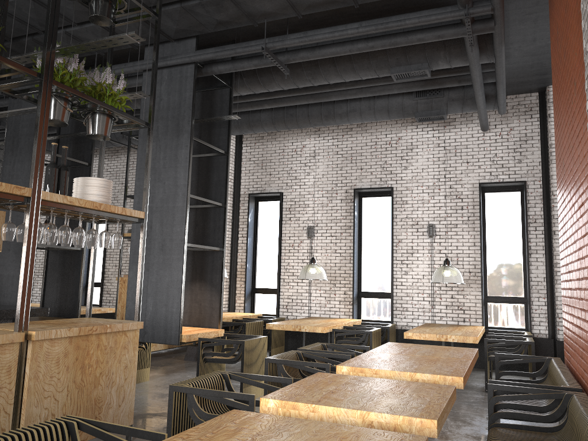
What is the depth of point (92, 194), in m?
4.537
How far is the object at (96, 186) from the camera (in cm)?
456.5
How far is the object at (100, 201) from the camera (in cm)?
454.7
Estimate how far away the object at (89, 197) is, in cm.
455.1
